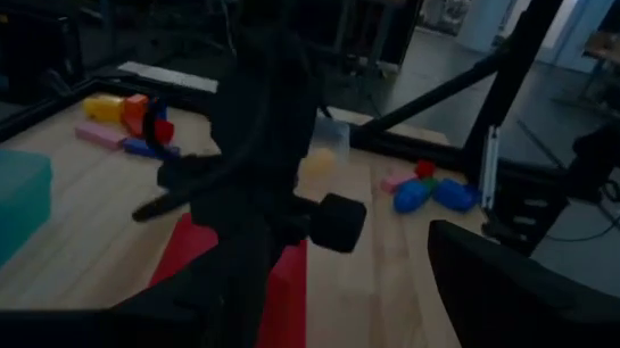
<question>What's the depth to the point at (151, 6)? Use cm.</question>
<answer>363.1 centimeters</answer>
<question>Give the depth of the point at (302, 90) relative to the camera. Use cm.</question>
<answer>21.2 centimeters</answer>
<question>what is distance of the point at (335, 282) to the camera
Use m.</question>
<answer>0.415 meters</answer>
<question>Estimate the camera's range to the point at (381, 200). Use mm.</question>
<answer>575 millimeters</answer>
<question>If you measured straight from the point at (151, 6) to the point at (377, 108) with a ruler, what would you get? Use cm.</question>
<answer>243.1 centimeters</answer>
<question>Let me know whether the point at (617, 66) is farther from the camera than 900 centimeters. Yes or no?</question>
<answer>no</answer>
